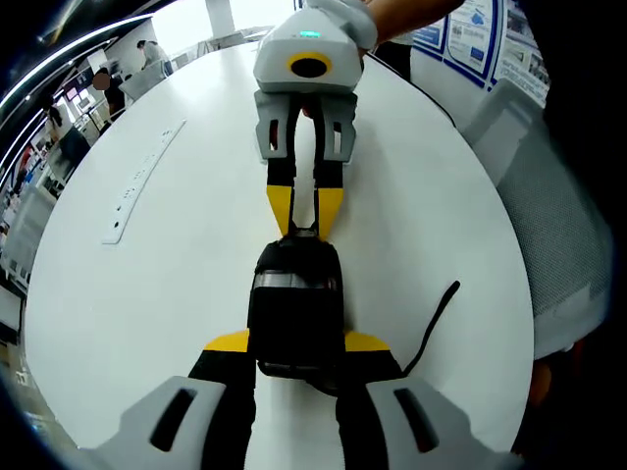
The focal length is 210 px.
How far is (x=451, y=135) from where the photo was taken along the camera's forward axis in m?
0.300

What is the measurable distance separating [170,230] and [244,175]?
0.372ft

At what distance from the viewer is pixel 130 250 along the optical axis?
0.187 meters

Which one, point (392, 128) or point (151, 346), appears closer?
point (151, 346)

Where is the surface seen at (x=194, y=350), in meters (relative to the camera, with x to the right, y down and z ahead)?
(-0.104, 0.102, 0.139)

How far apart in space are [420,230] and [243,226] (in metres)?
0.184

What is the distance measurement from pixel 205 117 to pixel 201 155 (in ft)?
0.496

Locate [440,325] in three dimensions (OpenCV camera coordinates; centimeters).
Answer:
(11.7, 8.1, 15.0)

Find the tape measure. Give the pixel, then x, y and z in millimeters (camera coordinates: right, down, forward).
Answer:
(294, 303), at (-8, 28, 82)

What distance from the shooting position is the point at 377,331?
0.497ft

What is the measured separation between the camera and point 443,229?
0.199 m

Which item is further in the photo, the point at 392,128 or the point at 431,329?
the point at 392,128

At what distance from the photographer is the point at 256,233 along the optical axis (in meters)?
0.197

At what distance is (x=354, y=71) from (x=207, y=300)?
0.221 m

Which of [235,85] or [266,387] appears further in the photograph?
[235,85]

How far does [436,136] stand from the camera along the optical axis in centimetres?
29.1

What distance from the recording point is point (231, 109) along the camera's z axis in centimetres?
34.1

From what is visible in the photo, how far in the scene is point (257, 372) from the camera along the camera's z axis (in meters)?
0.134
